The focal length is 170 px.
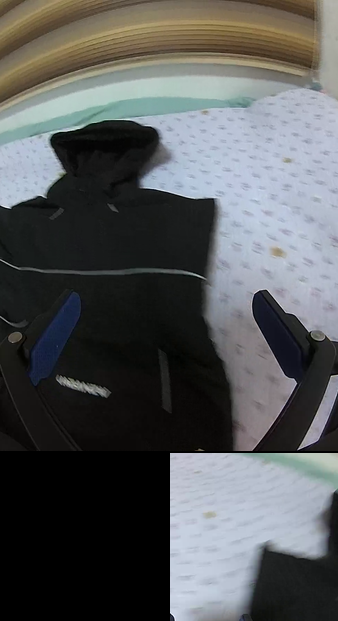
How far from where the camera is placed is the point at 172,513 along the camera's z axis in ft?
1.150

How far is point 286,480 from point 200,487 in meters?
0.267

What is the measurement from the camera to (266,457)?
23.45 inches

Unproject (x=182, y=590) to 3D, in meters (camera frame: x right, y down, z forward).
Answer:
(-0.106, 0.080, 0.234)

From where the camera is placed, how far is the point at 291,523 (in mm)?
425

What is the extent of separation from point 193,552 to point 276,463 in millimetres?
453

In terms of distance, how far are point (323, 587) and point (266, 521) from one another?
0.636 ft

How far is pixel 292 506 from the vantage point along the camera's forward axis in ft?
1.541

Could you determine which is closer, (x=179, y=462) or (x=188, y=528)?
(x=188, y=528)

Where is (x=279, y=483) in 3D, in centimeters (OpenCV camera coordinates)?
(8.6, -16.8, 52.2)

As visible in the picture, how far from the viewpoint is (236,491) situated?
1.514ft

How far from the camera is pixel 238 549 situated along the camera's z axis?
325 millimetres

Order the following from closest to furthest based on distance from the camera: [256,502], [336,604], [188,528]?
[336,604] → [188,528] → [256,502]

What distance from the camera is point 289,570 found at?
0.304 meters

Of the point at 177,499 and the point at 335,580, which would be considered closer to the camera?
the point at 335,580

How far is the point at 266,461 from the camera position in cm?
57.7

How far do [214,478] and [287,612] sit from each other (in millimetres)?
409

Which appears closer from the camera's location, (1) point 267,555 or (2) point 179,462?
(1) point 267,555

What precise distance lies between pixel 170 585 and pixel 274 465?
513mm

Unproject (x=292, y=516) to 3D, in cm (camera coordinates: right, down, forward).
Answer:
(9.9, -5.5, 44.2)

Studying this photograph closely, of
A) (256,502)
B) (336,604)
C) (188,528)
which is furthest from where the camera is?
(256,502)

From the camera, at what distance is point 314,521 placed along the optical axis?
1.490 feet

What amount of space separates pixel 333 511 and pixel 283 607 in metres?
0.261
